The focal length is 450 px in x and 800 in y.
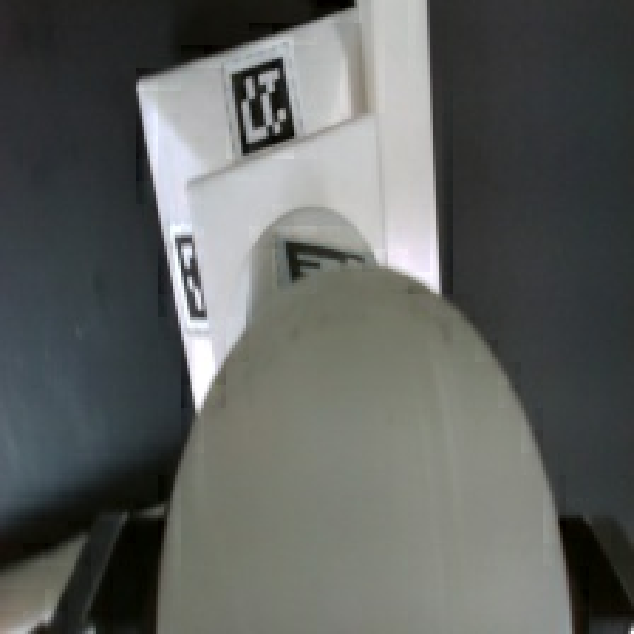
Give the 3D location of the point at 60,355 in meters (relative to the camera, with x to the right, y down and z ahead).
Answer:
(-0.116, 0.011, 0.200)

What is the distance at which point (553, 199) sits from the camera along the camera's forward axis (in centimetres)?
21.5

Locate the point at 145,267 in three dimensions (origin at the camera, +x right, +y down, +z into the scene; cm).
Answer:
(-7.7, -1.1, 19.7)

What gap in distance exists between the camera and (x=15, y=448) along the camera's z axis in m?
0.205

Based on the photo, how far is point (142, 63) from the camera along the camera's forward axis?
18.1cm

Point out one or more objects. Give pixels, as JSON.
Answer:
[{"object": "bulb", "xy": [355, 454]}]

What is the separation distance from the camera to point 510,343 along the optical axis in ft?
0.749

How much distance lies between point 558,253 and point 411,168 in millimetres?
97

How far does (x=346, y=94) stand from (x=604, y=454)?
0.189 m

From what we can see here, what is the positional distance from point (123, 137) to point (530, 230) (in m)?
0.187

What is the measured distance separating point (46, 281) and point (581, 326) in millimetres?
256

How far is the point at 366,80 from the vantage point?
0.182 metres

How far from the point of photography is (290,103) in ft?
0.581

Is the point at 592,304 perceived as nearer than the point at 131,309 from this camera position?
No

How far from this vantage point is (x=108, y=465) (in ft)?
0.697

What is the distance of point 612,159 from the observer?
216mm

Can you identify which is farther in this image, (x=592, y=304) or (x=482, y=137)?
(x=592, y=304)

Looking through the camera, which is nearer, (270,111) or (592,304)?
(270,111)
